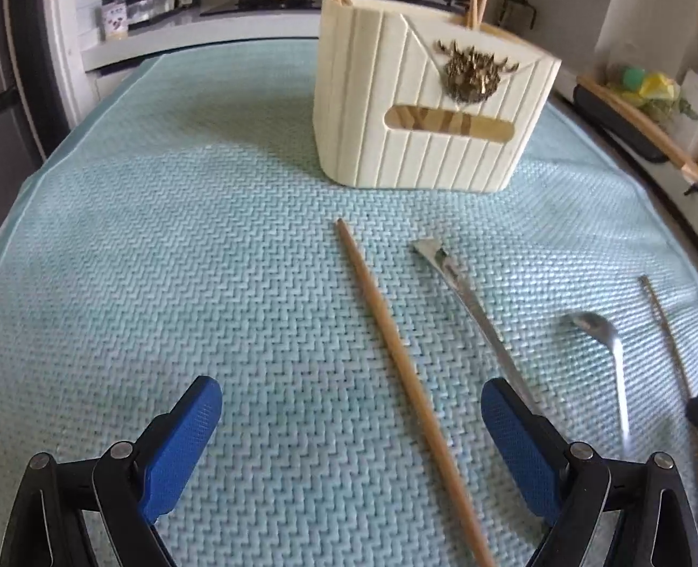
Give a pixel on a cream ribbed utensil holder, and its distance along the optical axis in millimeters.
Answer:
[427,110], 181 millimeters

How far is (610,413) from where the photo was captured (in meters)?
0.140

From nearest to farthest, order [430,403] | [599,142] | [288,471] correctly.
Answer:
[288,471]
[430,403]
[599,142]

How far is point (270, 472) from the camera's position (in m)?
0.116

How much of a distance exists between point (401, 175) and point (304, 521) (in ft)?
0.692

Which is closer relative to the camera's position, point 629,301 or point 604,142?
point 629,301

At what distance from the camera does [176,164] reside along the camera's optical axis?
22.8 cm

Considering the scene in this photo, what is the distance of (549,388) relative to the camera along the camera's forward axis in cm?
14.7

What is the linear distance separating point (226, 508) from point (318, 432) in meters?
0.052

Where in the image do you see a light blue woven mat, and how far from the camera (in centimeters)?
(190, 282), 16.7 centimeters

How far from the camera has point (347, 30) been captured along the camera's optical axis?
144 millimetres

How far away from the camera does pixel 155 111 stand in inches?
11.46

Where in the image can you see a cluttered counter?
(675, 110)

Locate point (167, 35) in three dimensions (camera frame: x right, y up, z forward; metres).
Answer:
(-0.340, 0.467, 0.424)

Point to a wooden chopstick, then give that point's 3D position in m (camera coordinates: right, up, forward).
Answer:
[406, 372], at (0.026, -0.040, 0.145)

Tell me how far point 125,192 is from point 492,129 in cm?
27.1

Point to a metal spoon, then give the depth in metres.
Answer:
[599, 327], 0.164 metres

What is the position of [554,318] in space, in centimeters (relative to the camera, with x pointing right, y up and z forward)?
(12.7, -2.2, 17.8)

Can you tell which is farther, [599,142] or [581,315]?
[599,142]

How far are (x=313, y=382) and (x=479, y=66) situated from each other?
19.6 cm

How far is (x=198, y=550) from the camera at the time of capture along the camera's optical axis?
89 mm

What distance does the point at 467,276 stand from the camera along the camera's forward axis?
0.187 m
